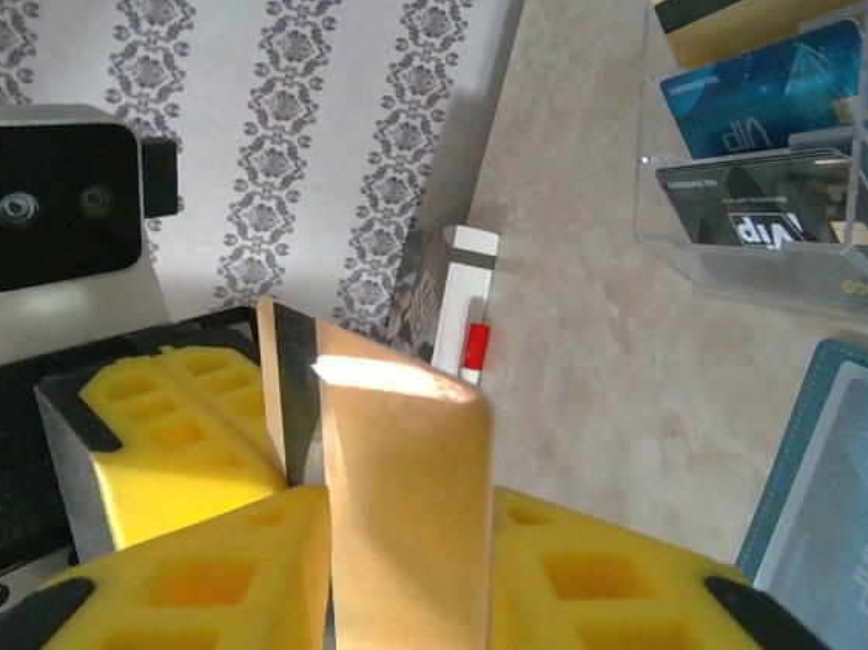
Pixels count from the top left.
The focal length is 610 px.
> How far sideways, vertically and forward or back is the card from the tool tip? Answer in a sentence.
The displacement from the fingertips to the card in the end-effector frame is 0.1 cm to the right, 1.7 cm up and 0.1 cm back.
